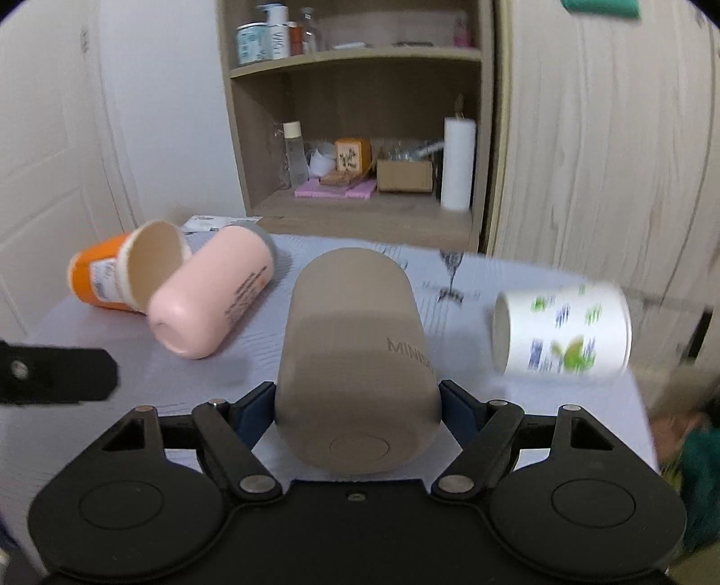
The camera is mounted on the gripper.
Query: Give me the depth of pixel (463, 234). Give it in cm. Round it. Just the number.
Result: 57
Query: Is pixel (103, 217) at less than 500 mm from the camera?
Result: No
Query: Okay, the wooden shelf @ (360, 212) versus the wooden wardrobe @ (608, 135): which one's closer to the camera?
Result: wooden wardrobe
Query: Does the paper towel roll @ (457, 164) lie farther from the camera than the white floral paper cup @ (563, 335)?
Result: Yes
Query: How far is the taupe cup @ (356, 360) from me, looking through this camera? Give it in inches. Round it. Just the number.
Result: 4
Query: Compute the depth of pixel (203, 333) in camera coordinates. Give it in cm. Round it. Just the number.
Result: 20
